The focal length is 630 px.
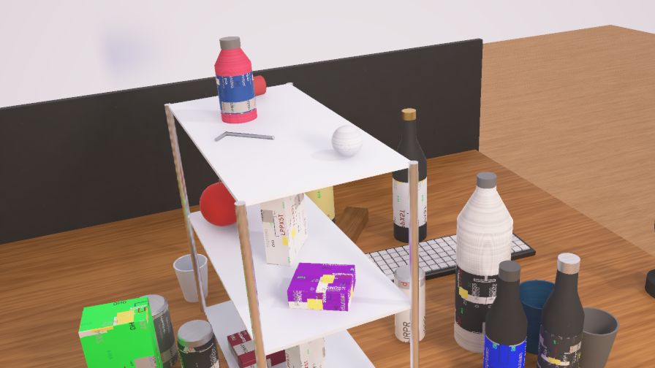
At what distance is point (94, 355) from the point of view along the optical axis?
0.939 metres

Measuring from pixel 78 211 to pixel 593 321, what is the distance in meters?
1.201

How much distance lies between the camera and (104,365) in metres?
0.949

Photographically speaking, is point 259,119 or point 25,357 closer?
point 259,119

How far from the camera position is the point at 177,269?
4.052ft

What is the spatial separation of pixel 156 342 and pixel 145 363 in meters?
0.048

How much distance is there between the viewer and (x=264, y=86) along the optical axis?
1071 mm

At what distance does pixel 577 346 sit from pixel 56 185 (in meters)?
1.217

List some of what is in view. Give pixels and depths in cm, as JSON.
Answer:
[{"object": "cup", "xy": [597, 343], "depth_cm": 98.7}, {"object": "bottle", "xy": [506, 322], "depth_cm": 90.5}]

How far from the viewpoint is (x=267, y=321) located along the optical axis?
0.841m

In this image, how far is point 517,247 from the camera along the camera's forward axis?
134.8 centimetres

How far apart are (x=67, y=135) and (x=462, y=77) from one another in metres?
1.066

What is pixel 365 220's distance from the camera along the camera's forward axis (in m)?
1.519

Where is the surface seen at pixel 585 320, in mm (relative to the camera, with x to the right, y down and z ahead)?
(428, 227, 1048)

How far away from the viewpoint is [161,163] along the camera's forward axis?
160.7cm

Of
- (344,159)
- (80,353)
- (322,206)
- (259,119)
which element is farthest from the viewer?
(322,206)

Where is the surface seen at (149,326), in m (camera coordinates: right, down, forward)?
(-0.269, 0.216, 0.955)

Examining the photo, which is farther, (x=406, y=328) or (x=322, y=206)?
(x=322, y=206)
